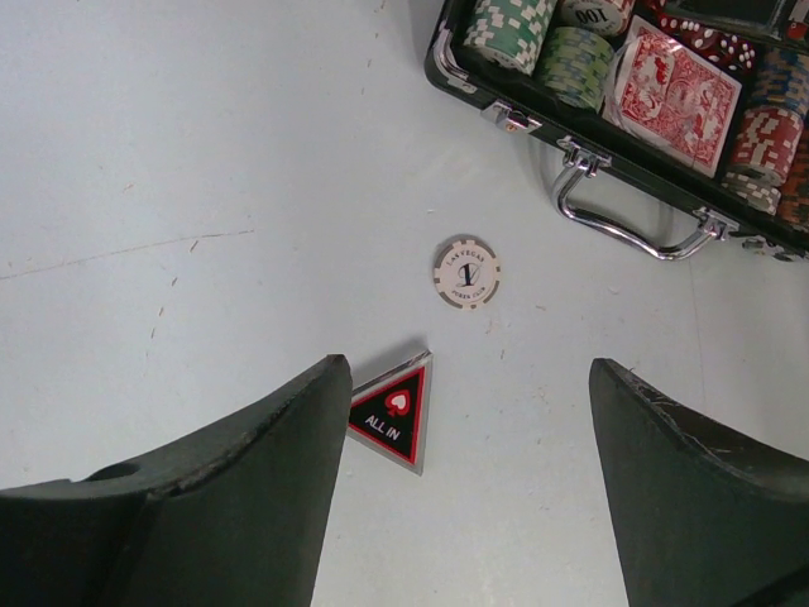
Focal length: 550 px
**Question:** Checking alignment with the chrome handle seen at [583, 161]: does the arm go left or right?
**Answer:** Right.

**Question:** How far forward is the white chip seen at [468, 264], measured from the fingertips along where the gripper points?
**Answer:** Approximately 0.136 meters.

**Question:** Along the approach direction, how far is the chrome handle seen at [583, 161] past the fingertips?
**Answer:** Approximately 0.172 meters.

